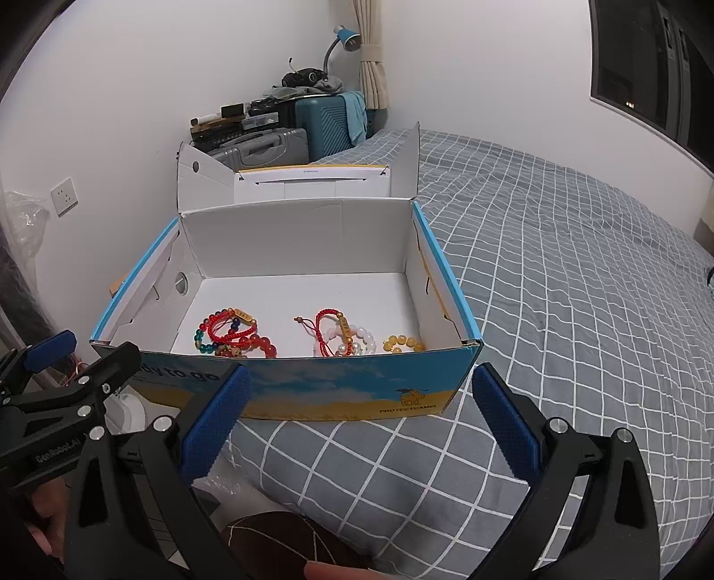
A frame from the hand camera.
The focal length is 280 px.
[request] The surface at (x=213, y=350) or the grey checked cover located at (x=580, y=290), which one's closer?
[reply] the surface at (x=213, y=350)
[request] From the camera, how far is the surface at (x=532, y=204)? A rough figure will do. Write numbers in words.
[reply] seventy centimetres
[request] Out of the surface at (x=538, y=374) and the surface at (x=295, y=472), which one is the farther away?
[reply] the surface at (x=538, y=374)
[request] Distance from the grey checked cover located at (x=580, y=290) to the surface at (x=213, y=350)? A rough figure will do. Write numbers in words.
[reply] fifty-nine centimetres
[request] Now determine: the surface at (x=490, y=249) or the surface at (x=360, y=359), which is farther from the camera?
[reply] the surface at (x=490, y=249)
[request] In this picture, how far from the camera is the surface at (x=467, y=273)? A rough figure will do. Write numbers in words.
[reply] forty-one centimetres
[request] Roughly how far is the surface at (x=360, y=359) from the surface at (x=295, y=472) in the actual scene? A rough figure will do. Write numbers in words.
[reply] fifteen centimetres
